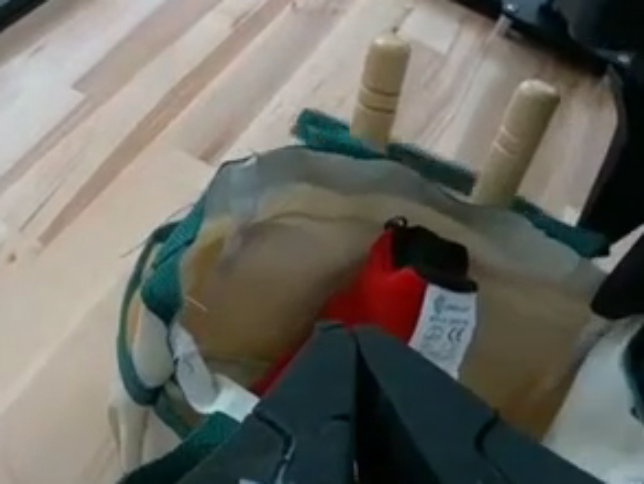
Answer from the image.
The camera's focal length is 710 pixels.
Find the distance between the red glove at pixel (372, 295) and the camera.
It's roughly 27.2 cm from the lens.

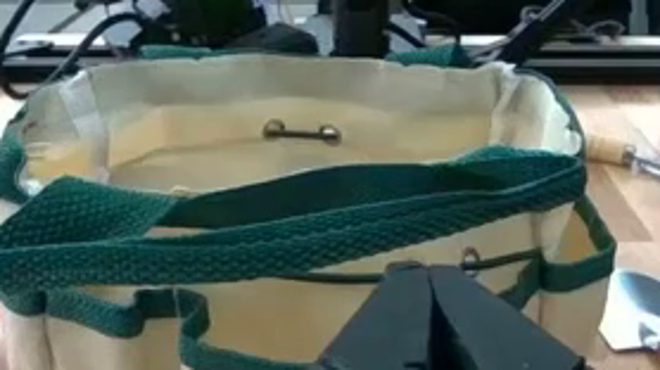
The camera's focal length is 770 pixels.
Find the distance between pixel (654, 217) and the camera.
It's roughly 50.6 cm from the lens.

